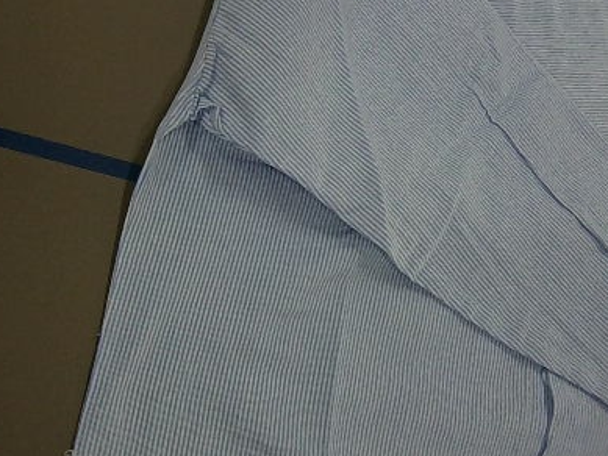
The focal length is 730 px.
Question: the depth at pixel (17, 192), in inches?
Answer: 14 inches

Question: the depth at pixel (429, 155), in inches?
Answer: 17 inches

Question: the depth at pixel (474, 222), in inches?
Answer: 18 inches

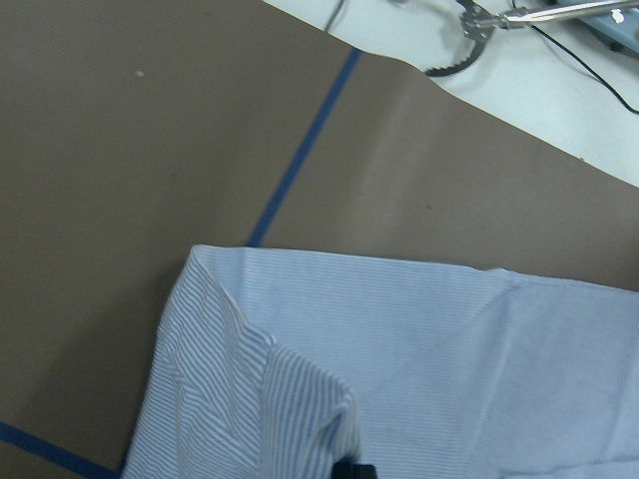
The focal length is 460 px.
Question: the depth at pixel (100, 400), in inches?
Answer: 12 inches

Question: the depth at pixel (440, 122), in inches?
Answer: 16 inches

Question: the depth at pixel (105, 315), in inches?
Answer: 13 inches

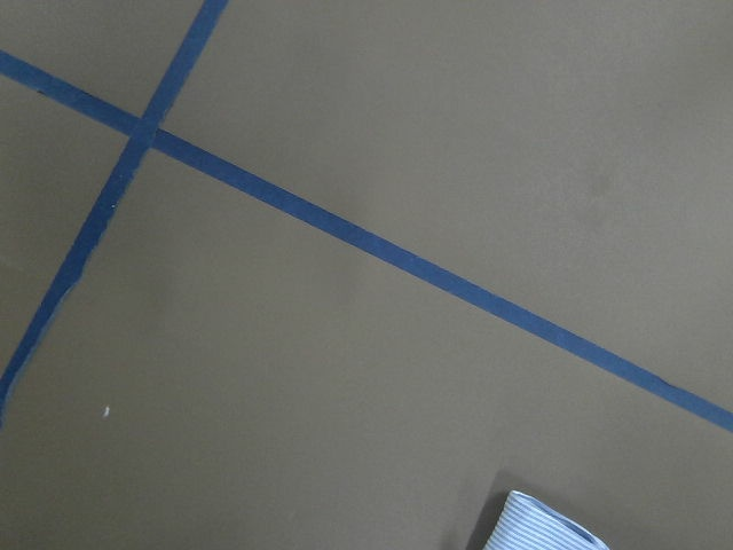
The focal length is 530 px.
Question: the depth at pixel (674, 520), in inches?
Answer: 11 inches

Question: the depth at pixel (409, 250), in inches?
Answer: 11 inches

Question: the depth at pixel (246, 531), in inches?
Answer: 10 inches

